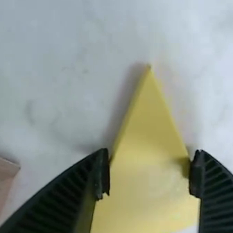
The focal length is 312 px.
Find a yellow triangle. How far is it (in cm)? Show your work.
Position in the image: (148, 127)
Opposite edges: (110, 164), (188, 187)
Apparent size = √((188 − 110)² + (187 − 164)²) = 81 px
Actual size ≈ 3.3 cm
Depth = focal length × actual size / apparent size = 312 × 3.3 / 81 = 12.7 cm
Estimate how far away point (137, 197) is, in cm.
12.7
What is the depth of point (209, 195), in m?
0.10
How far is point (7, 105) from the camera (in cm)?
11.8
